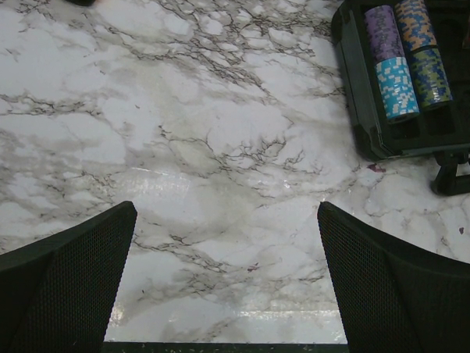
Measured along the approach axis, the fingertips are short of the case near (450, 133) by 191 millimeters.
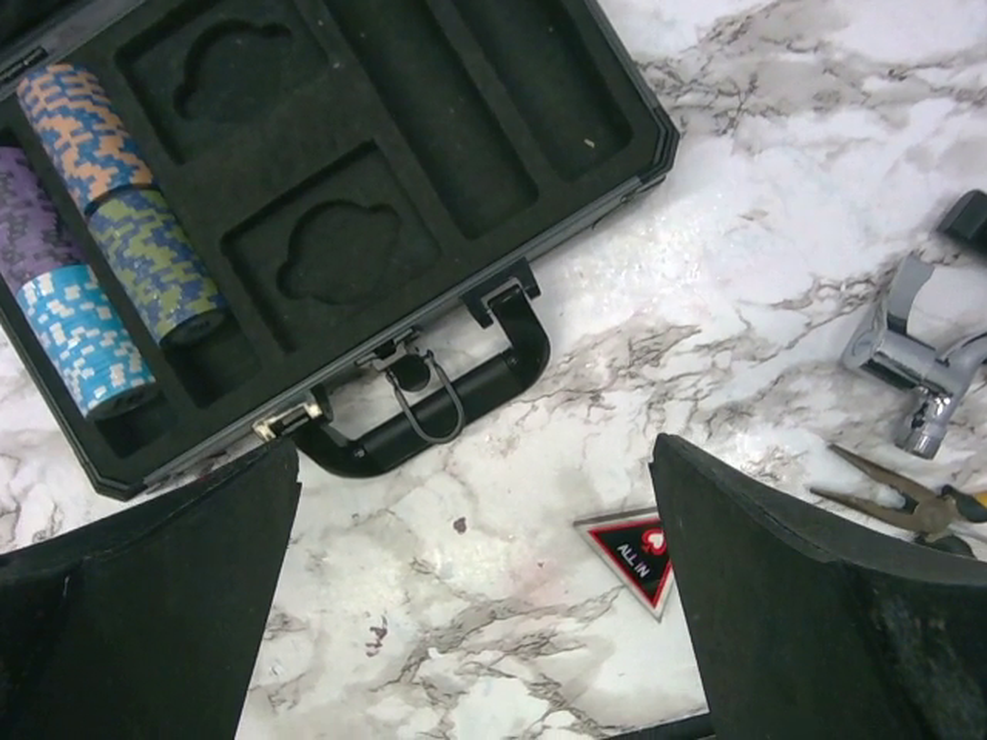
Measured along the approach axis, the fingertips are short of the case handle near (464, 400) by 113 millimeters.
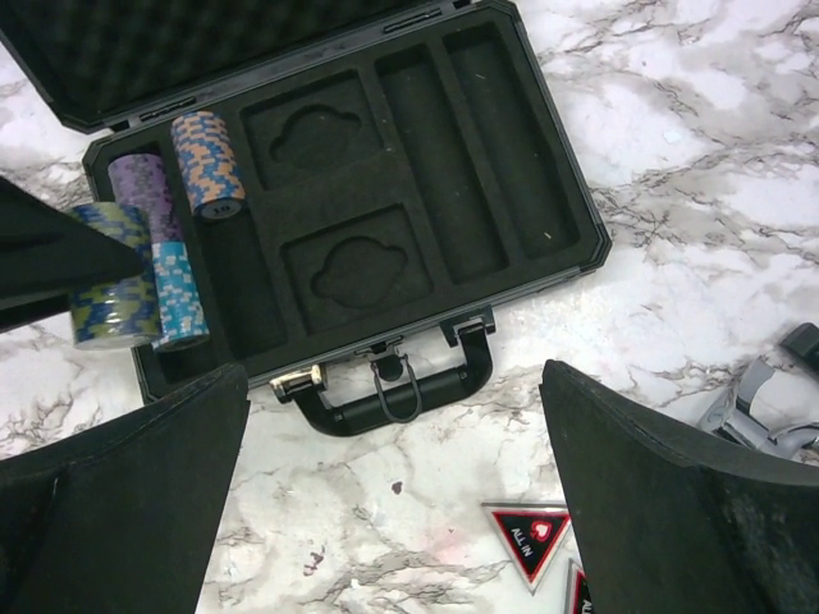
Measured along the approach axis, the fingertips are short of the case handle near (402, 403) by 99 millimeters.
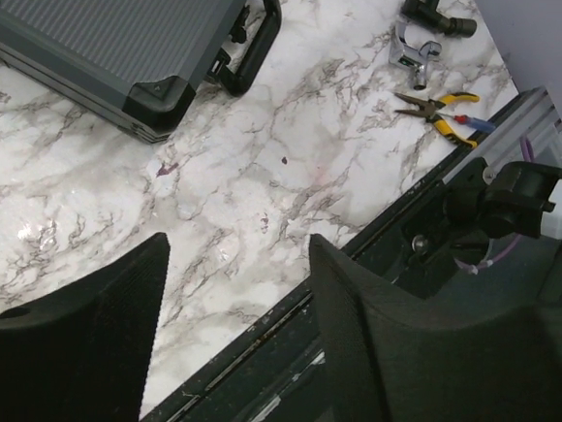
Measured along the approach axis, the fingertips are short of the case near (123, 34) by 229 millimeters.
